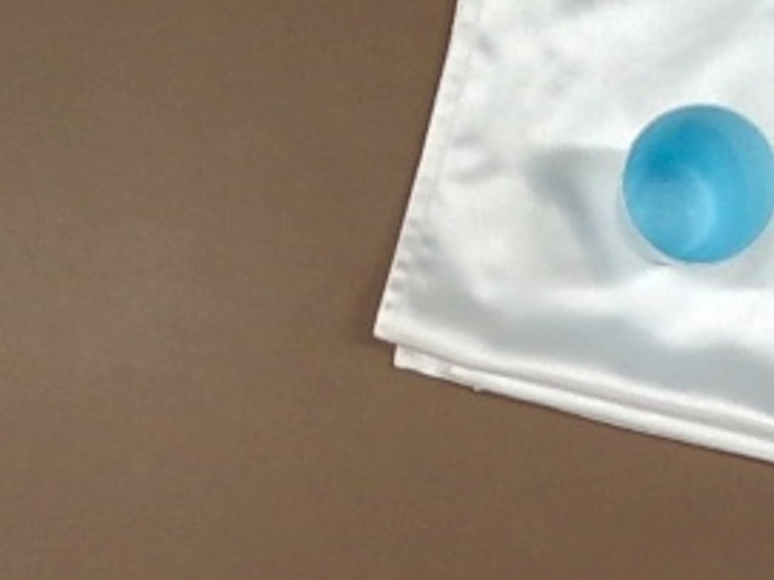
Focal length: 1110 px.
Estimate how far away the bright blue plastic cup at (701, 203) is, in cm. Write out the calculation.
Actual size ≈ 7.6 cm
Opposite edges: (701, 107), (701, 261)
Size in the image = 261 - 107 = 154 px
Distance from the camera = focal length × actual size / size in the image = 1110 × 7.6 / 154 = 54.8 cm
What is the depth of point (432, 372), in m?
0.60
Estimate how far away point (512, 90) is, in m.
0.60
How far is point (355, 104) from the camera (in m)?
0.60
